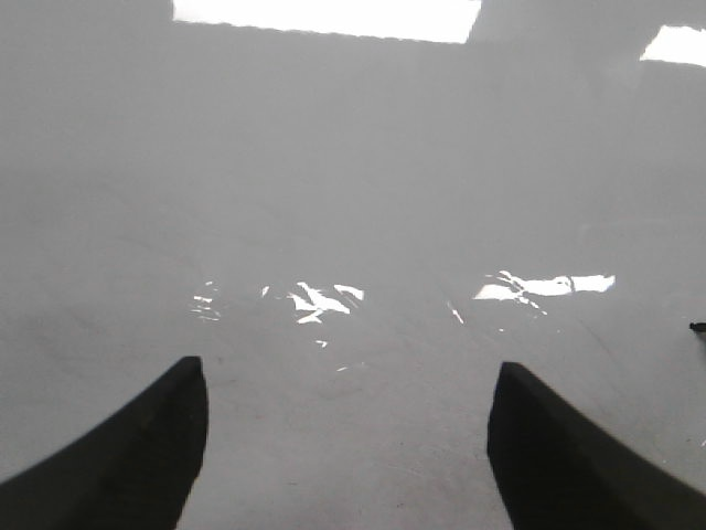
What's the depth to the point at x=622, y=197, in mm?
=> Roughly 274 mm.
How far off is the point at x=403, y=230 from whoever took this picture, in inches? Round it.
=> Roughly 9 in.
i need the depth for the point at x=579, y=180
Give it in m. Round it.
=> About 0.27 m from the camera.
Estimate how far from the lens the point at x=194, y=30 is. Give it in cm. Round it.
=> The camera is 21 cm from the point at x=194, y=30.
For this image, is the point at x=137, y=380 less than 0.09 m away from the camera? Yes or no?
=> no
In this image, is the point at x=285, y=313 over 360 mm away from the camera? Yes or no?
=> no
